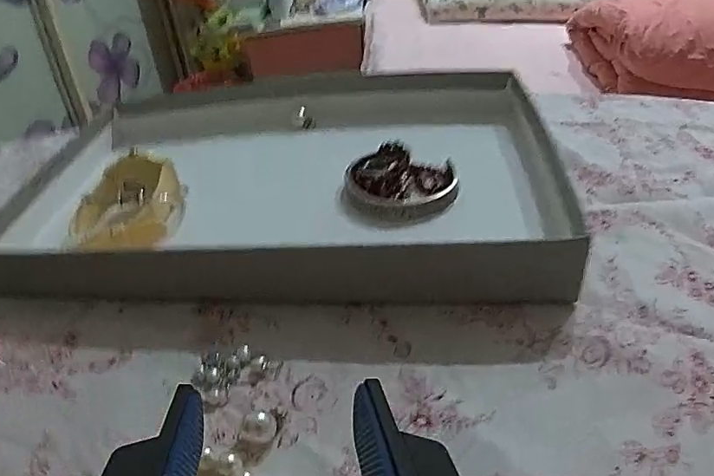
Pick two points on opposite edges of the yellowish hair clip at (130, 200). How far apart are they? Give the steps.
True size ~ 6.3 cm
Opposite edges: (81, 200), (184, 200)
Size in pixels = 184 - 81 = 103 px
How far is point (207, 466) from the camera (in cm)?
18.3
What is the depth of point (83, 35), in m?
1.600
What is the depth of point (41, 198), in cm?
34.6
